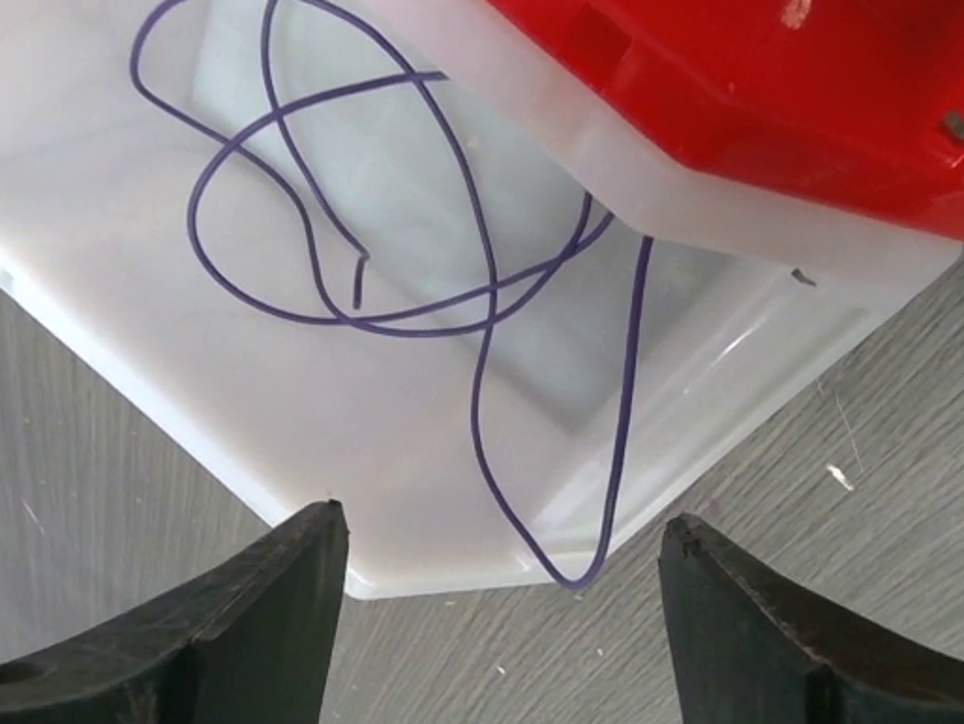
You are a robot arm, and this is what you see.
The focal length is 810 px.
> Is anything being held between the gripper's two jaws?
No, the jaws are open and nothing is held between them.
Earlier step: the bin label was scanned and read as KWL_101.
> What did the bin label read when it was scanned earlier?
KWL_101
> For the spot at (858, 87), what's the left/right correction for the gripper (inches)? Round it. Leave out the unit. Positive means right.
2
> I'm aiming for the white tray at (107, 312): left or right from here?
left
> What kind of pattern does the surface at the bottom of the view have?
It is grey with fine, streaky lines like wood grain.
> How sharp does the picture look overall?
Fairly clear but slightly soft
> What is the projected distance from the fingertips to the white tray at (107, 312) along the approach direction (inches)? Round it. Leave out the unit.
2
